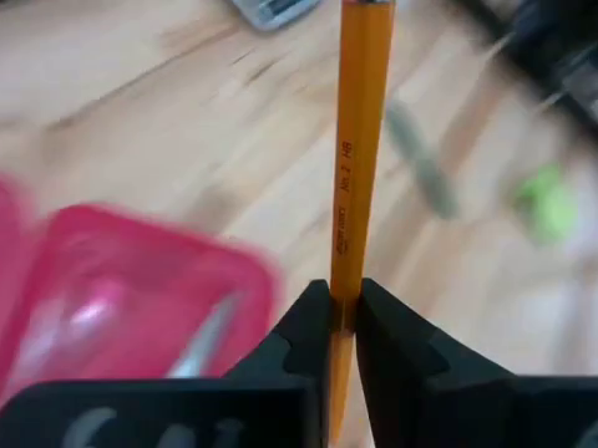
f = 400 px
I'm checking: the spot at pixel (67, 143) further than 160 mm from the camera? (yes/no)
Yes.

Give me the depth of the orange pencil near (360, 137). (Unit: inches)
2.7

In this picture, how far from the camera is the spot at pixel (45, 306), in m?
0.228

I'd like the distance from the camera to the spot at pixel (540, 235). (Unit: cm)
45.1

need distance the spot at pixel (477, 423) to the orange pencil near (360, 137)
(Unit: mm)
46

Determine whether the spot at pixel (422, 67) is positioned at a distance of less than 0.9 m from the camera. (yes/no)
Yes.

